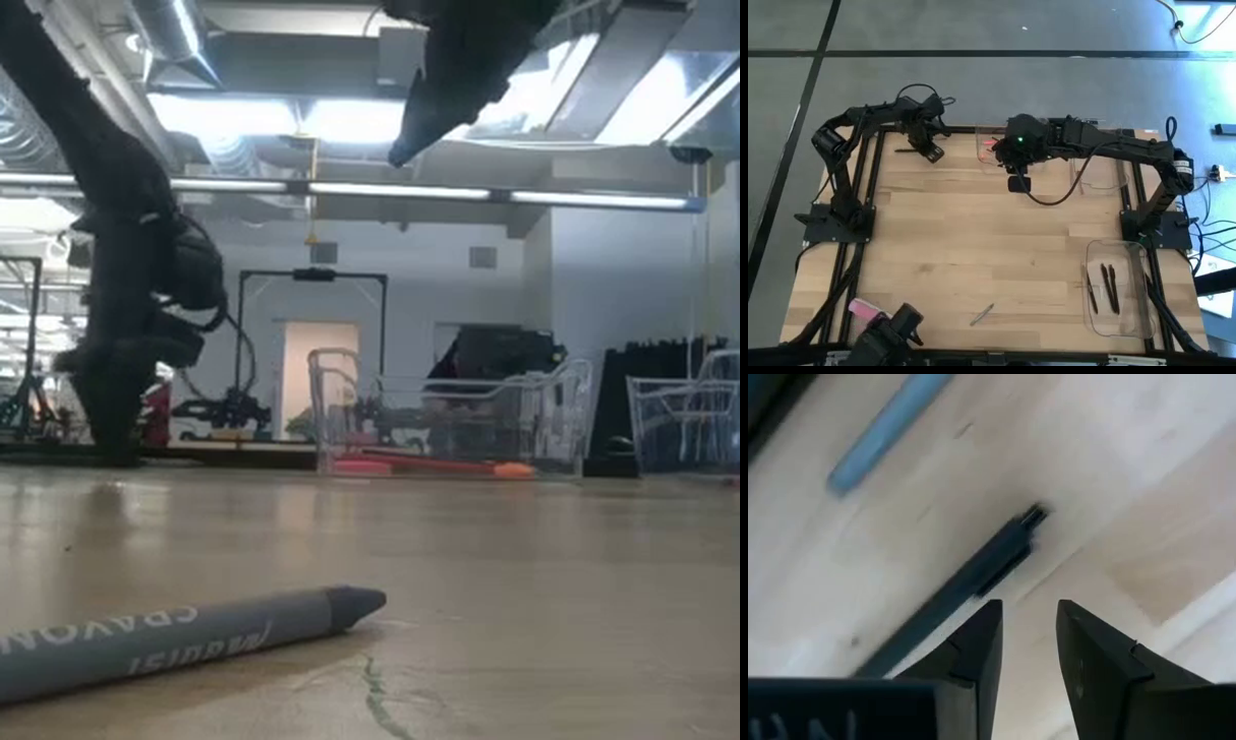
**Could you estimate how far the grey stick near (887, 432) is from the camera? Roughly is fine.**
Around 10 centimeters

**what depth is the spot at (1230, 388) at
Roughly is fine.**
Around 10 centimeters

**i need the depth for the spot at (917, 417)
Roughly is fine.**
Around 10 centimeters

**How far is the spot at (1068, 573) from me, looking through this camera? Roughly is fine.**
Around 12 centimeters

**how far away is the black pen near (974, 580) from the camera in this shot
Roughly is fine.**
Around 12 centimeters

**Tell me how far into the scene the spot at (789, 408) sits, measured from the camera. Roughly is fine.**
Around 10 centimeters

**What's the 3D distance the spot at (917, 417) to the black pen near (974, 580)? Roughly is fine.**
Around 6 centimeters

